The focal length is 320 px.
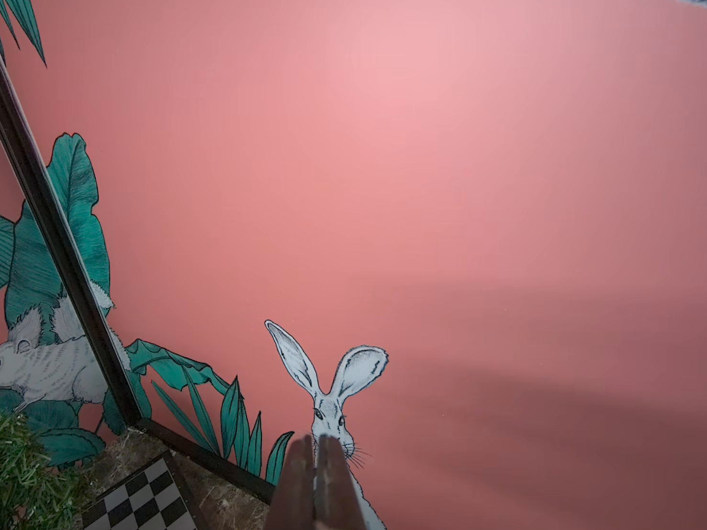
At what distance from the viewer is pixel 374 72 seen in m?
0.273

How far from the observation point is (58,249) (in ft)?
1.756

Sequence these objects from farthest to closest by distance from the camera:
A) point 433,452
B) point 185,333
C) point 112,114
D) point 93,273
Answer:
point 93,273, point 185,333, point 112,114, point 433,452

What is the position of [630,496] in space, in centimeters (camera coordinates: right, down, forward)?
(23.1, 18.3, 30.3)

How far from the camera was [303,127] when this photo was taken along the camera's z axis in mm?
311

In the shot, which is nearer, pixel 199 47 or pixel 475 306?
pixel 475 306

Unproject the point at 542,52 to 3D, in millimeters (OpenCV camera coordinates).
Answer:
(121, -129, 233)

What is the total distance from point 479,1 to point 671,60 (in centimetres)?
11.4

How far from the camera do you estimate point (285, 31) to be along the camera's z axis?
0.288 meters

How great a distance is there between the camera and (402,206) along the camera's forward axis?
299 millimetres

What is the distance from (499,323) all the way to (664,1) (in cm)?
21.0

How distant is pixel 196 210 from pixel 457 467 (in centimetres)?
42.2

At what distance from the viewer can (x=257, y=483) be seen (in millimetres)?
526

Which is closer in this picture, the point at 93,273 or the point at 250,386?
the point at 250,386

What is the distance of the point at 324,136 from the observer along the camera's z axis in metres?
0.305

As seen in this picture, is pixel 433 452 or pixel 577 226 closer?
pixel 577 226

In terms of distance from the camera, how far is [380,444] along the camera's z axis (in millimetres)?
403

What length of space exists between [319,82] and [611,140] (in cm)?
21.8

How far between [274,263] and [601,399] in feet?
1.063

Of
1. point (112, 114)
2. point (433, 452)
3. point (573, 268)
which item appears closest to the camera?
point (573, 268)

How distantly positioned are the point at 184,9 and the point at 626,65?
376 mm

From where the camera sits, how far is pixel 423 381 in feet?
1.147

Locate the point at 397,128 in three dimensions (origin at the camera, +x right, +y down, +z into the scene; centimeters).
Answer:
(3.4, -10.7, 28.0)
